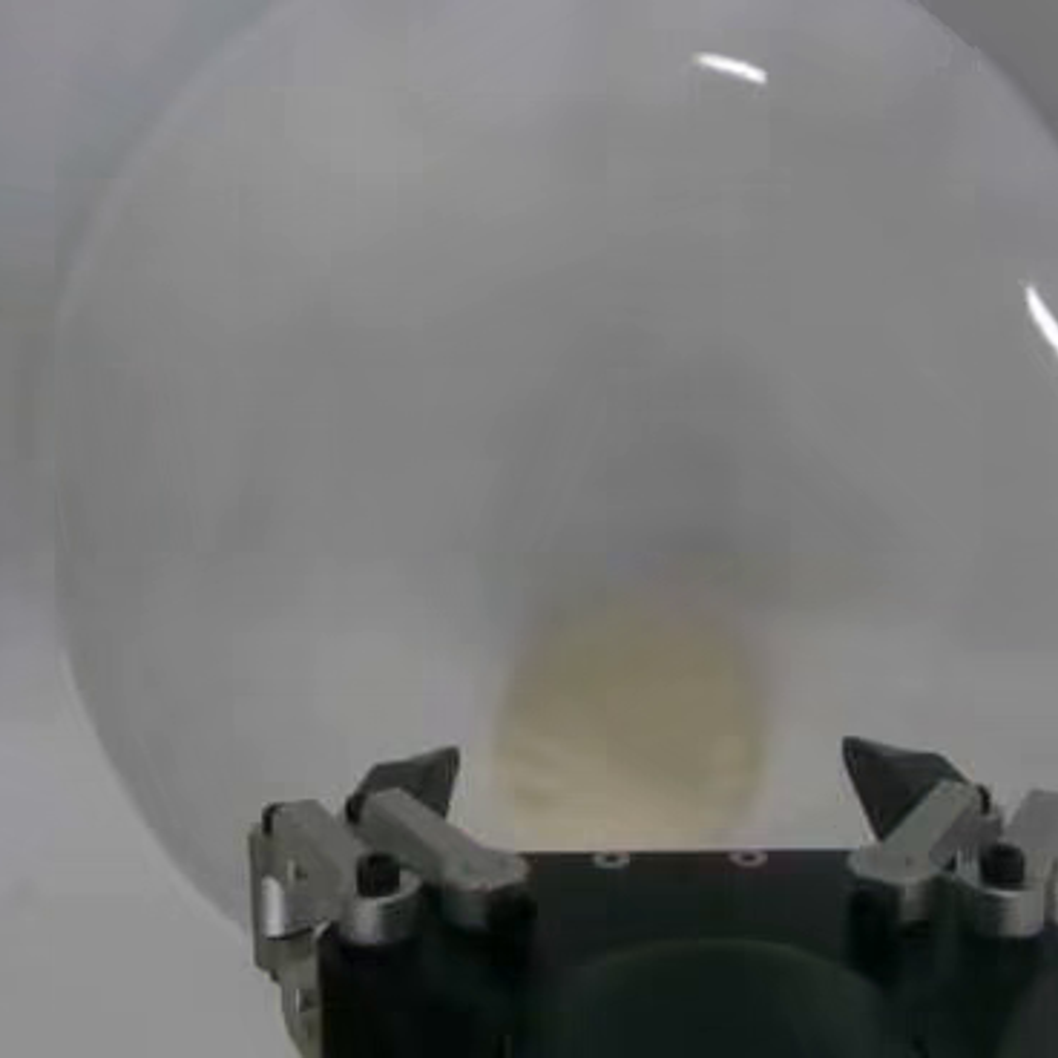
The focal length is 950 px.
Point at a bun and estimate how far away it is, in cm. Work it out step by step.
Pixel: (633, 705)
Opposite edges: (498, 723), (766, 723)
Apparent span = 766 - 498 = 268 px
Real span ~ 8.3 cm
Distance = focal length * real span / apparent span = 950 * 8.3 / 268 = 29.4 cm
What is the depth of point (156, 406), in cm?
24.1
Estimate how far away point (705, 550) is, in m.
0.287
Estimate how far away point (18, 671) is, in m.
0.254
